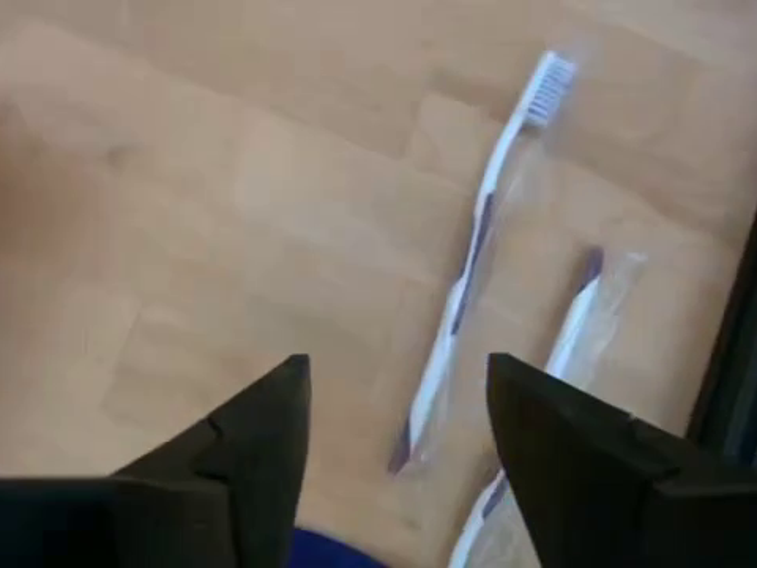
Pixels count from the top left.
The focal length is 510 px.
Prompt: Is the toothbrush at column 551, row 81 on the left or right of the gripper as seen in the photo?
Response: Right

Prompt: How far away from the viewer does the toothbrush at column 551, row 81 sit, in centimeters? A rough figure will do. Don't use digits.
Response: Twenty-two centimetres

